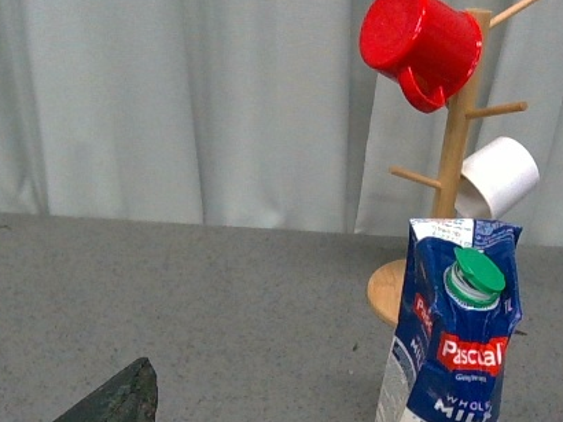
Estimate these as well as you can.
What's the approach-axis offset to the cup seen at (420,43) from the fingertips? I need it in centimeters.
Approx. 34.6 centimeters.
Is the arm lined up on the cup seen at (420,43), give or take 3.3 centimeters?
No.
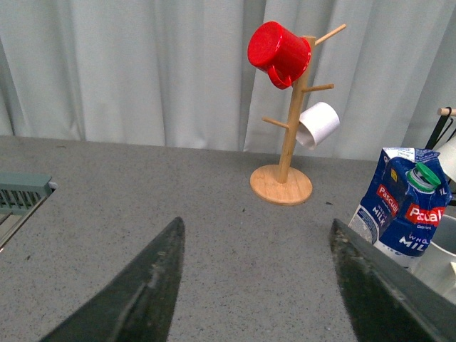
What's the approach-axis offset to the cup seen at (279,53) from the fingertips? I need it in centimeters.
Approx. 34.9 centimeters.
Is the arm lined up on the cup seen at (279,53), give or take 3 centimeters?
No.
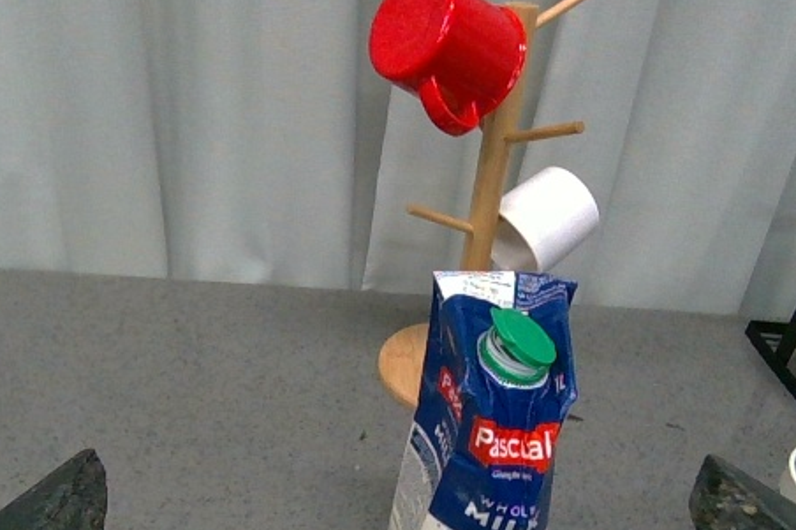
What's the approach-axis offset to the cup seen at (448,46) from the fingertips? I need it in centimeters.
Approx. 34.6 centimeters.
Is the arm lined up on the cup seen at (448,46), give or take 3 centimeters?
No.
